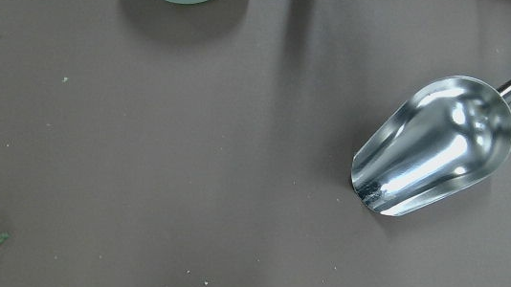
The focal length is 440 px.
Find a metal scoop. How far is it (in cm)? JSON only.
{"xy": [448, 138], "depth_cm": 40.2}
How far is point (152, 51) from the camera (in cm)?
44.8
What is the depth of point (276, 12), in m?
0.456
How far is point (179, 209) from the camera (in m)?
0.415
